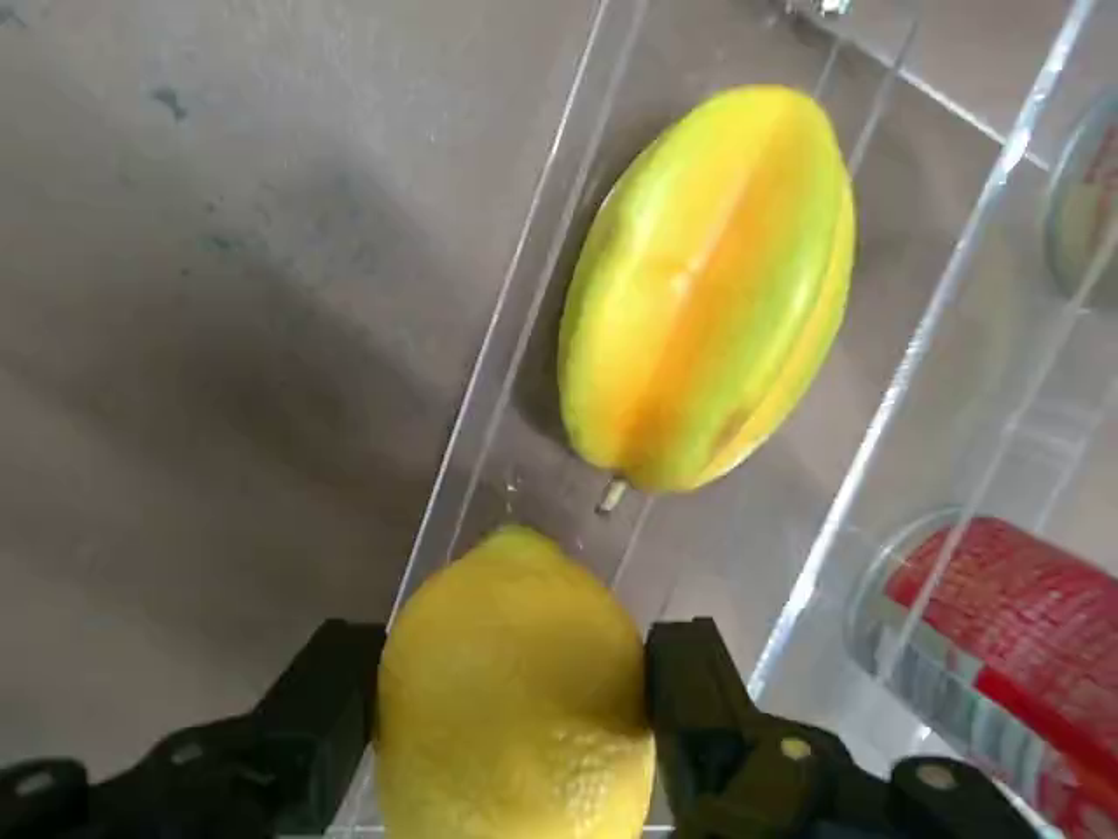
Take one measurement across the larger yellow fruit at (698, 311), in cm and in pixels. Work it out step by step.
True size ≈ 11.5 cm
Edge pixels: (608, 505), (801, 92)
Size in the image = √((801 - 608)² + (505 - 92)²) = 456 px
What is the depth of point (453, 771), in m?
0.115
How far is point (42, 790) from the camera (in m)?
0.082
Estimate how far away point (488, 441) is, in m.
0.206
